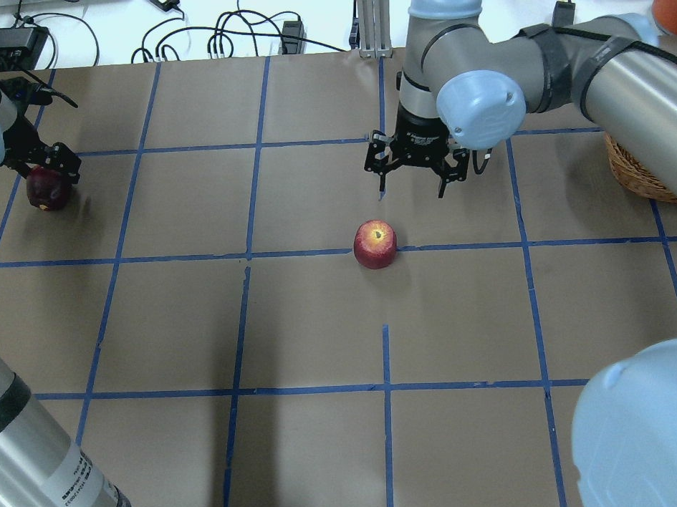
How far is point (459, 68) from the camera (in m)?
0.483
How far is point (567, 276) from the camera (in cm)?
84.6
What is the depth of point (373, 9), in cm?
95.5
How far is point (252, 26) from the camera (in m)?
1.201
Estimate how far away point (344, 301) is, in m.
0.847
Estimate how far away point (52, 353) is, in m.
0.837
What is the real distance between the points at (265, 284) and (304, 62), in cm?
51.7
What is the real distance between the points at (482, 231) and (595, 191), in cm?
22.4
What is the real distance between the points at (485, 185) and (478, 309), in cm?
24.4
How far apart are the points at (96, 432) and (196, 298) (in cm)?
25.3
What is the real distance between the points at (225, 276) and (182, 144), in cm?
31.1
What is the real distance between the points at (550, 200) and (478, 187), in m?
0.130
